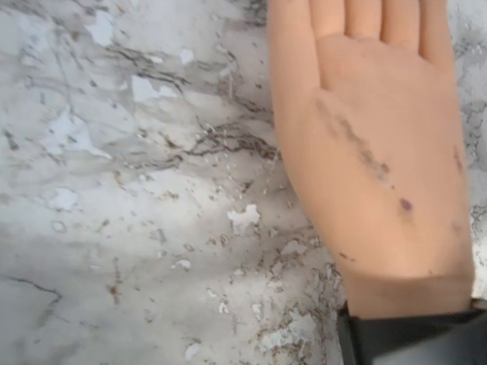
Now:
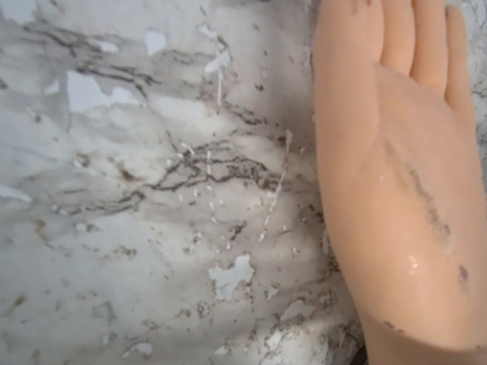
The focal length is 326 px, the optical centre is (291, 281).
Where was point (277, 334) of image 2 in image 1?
[278, 264]
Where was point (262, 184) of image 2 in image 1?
[263, 154]
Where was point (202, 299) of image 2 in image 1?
[223, 233]
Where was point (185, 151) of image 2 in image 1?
[209, 129]
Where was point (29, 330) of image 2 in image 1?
[111, 243]
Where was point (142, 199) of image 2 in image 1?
[181, 160]
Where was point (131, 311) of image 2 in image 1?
[175, 236]
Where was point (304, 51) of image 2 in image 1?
hidden
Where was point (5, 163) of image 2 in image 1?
[96, 133]
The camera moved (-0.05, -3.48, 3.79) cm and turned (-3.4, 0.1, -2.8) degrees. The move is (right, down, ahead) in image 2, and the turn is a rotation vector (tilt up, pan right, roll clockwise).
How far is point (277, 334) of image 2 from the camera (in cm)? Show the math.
Same point in image 1: (278, 264)
Lens distortion: small
Without the rotation = (278, 264) rotated by (3.4, -0.1, 2.8) degrees = (279, 244)
Parallax in y = 244 - 334 = -90 px
Pixels from centre = 244 - 281 = -37 px
Depth = (focal length * move down - pixels from centre * move ahead) / parallax = (326 * (-3.48) - (-37) * 3.79) / (-90) = (-1134.48 - (-140.23)) / (-90) = -994.25 / (-90) = 11.0 cm
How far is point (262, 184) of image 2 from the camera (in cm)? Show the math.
Same point in image 1: (263, 154)
Lens distortion: small, but non-square pixels can throw off triangulation
Depth ≈ 11.3 cm
